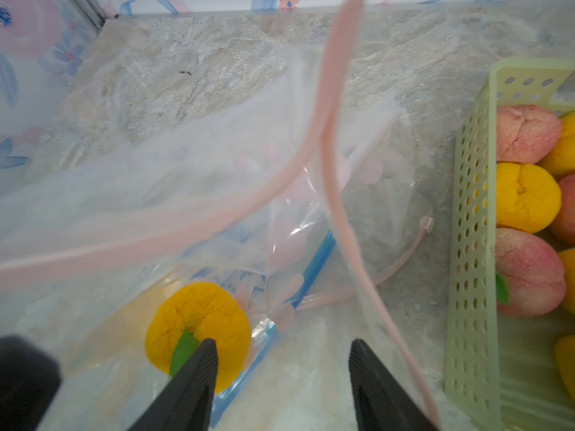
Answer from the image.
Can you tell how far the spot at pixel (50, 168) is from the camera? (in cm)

About 37.8 cm.

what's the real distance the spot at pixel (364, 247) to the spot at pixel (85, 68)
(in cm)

Looks like 58.3 cm.

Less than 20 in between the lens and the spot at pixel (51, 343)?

yes

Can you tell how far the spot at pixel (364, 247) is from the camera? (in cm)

Somewhere near 27.0 cm.

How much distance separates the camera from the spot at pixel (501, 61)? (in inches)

Estimated at 8.9 in.

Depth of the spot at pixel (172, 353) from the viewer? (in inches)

About 5.3 in.

